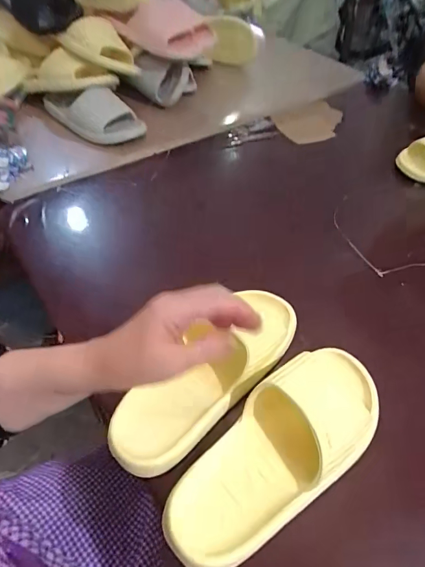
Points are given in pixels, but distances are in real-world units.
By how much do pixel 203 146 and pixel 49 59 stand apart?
13.85 inches

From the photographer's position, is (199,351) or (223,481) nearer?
(199,351)

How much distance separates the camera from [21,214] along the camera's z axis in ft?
2.038

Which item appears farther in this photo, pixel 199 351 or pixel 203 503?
pixel 203 503

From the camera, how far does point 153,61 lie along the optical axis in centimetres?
77.7

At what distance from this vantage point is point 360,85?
1.028 meters

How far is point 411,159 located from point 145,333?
25.80 inches

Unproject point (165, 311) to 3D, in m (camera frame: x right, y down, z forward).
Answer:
(-0.036, 0.021, 0.303)

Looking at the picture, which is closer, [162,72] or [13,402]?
[13,402]

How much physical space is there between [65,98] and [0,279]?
17.19 inches

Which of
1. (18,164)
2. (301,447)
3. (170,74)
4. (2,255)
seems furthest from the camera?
(2,255)

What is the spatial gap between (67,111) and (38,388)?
2.073 feet

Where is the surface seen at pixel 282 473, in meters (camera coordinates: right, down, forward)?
(0.064, 0.175, 0.362)

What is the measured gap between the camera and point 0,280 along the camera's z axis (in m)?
0.917

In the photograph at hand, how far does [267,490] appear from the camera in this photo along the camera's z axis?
0.353 metres

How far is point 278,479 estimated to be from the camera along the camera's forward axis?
35.9 centimetres

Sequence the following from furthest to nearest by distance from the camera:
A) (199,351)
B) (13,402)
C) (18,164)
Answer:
(18,164)
(13,402)
(199,351)

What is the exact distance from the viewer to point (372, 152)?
92.5cm

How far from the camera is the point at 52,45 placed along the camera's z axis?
0.798 m

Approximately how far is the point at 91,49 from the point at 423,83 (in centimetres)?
76.4

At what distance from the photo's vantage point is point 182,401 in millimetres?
400

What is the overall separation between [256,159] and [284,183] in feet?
0.381

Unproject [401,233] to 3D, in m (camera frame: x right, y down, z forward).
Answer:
(0.364, -0.095, 0.757)
